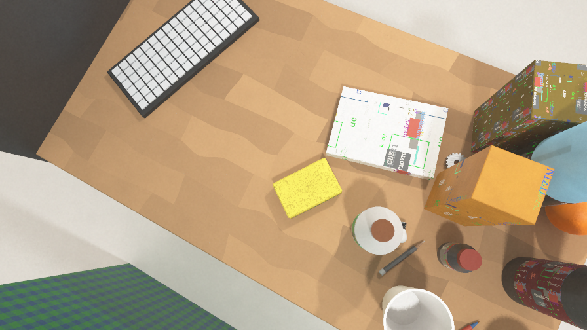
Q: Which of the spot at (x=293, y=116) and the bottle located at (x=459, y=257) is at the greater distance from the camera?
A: the spot at (x=293, y=116)
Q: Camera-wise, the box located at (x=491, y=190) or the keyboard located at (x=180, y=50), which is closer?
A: the box
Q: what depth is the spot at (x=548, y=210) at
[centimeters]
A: about 54cm
